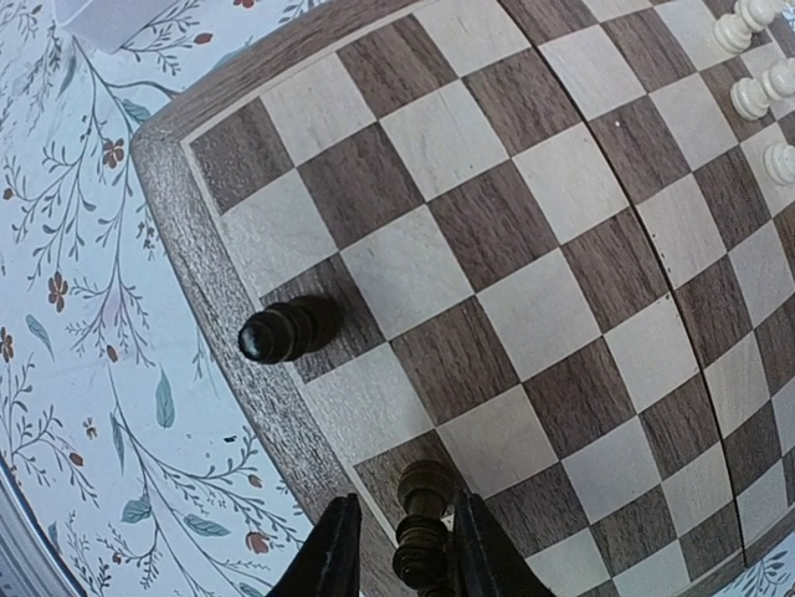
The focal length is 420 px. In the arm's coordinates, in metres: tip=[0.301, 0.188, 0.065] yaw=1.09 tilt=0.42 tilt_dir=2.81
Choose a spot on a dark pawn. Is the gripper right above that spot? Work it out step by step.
Dark pawn: at (288, 330)
Spot straight below the gripper: (405, 509)
Error right in the image ≈ -0.025 m
Error up in the image ≈ 0.046 m
Image right, in the arm's axes = (cos(yaw), sin(yaw)) = (cos(1.09), sin(1.09)) = (0.462, 0.887)
Image up, in the arm's axes = (-sin(yaw), cos(yaw)) = (-0.887, 0.462)
Move = error right × image right + error up × image up = -0.025 × (0.462, 0.887) + 0.046 × (-0.887, 0.462) = (-0.052, -0.001) m
New position = tip + move = (0.301, 0.188) + (-0.052, -0.001) = (0.249, 0.187) m
Distance to move = √((-0.052)² + (-0.001)²) = 0.052 m
Lined up (within 0.02 m)? 0.052 ≥ 0.02, so no
